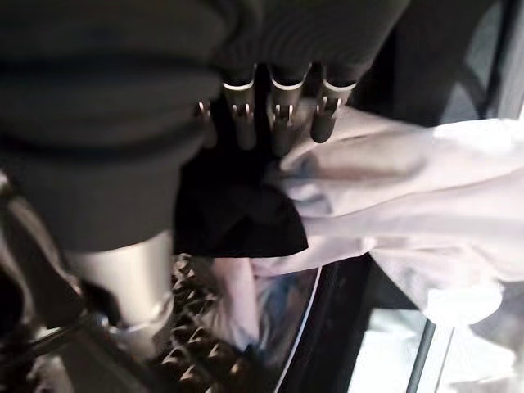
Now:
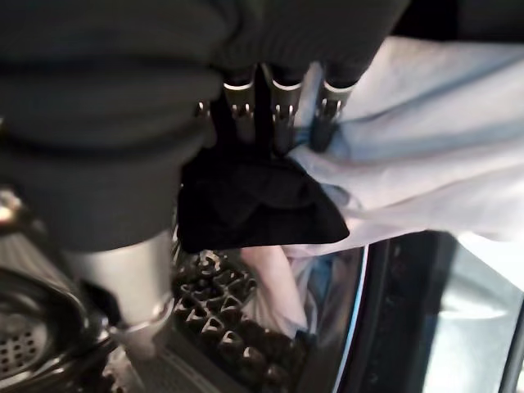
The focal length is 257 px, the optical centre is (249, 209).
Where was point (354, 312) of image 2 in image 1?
[301, 328]
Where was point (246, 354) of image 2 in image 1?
[188, 375]
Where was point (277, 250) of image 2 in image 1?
[247, 264]
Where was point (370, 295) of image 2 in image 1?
[316, 315]
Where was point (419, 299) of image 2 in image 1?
[353, 322]
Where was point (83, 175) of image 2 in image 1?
on the gripper
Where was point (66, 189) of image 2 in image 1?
on the gripper
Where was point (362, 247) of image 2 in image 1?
[315, 273]
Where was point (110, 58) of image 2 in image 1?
on the gripper
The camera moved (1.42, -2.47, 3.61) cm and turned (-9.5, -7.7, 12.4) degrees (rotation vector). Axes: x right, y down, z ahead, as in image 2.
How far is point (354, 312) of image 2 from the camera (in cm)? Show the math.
Match in image 1: (301, 328)
Lens distortion: small
With the camera's turn undone = (301, 328) rotated by (9.5, 7.7, -12.4) degrees = (354, 267)
Disparity in y = 267 − 312 = -45 px
Pixels from centre = 267 − 209 = 58 px
Depth = (focal length × move down − pixels from centre × move ahead) ÷ disparity = (257 × (-2.47) − 58 × 3.61) ÷ (-45) = (-634.79 − 209.38) ÷ (-45) = -844.17 ÷ (-45) = 18.8 cm
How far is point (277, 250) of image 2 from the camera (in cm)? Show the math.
Match in image 1: (247, 264)
Lens distortion: small
With the camera's turn undone = (247, 264) rotated by (9.5, 7.7, -12.4) degrees = (288, 217)
Disparity in y = 217 − 250 = -33 px
Pixels from centre = 217 − 209 = 8 px
Depth = (focal length × move down − pixels from centre × move ahead) ÷ disparity = (257 × (-2.47) − 8 × 3.61) ÷ (-33) = (-634.79 − 28.88) ÷ (-33) = -663.67 ÷ (-33) = 20.1 cm
